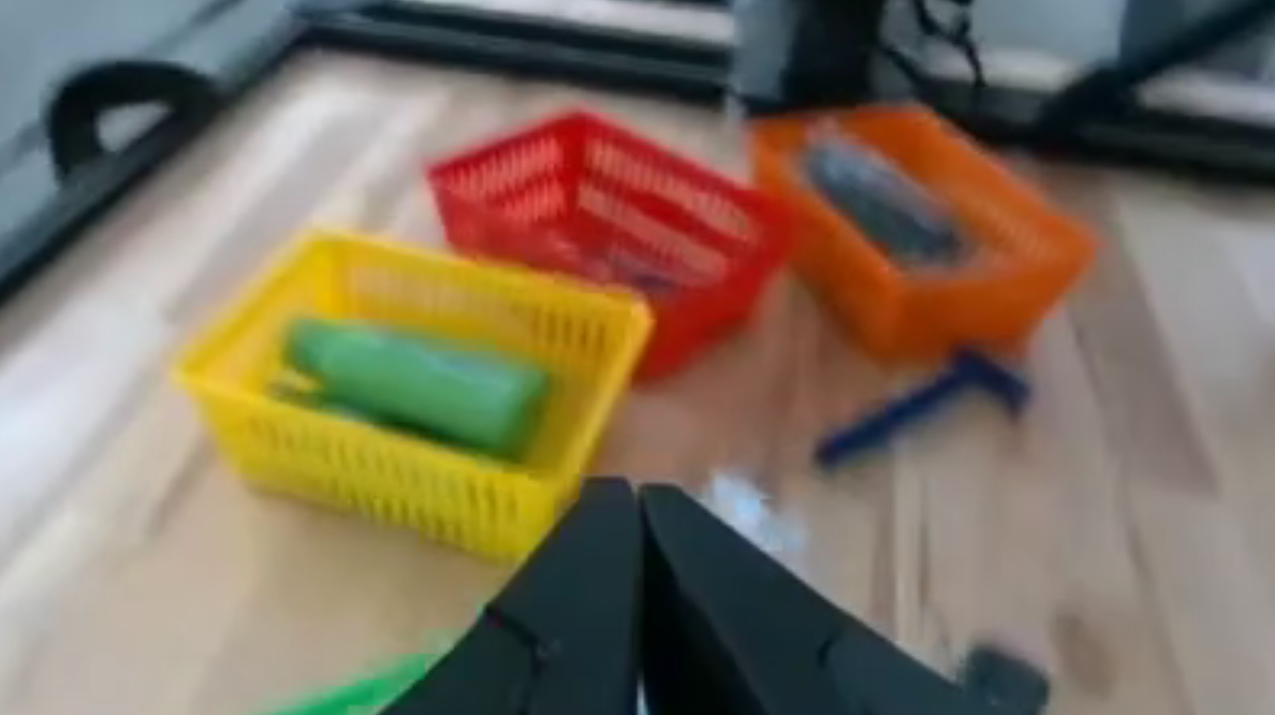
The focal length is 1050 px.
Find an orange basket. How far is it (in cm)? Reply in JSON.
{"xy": [919, 314], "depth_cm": 46.3}
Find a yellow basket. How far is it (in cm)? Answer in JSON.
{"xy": [481, 504], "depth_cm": 36.1}
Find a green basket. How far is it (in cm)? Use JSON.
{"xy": [330, 713], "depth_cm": 27.5}
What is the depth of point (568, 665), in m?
0.067
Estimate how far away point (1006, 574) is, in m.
0.391
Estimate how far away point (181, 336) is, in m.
0.485
